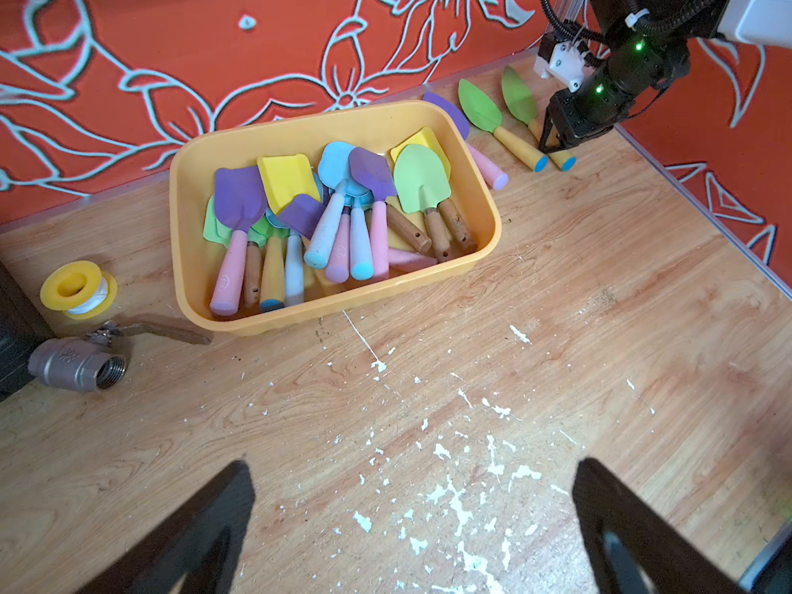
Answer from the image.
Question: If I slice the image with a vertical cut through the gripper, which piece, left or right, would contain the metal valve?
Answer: left

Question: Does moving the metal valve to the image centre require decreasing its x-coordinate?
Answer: no

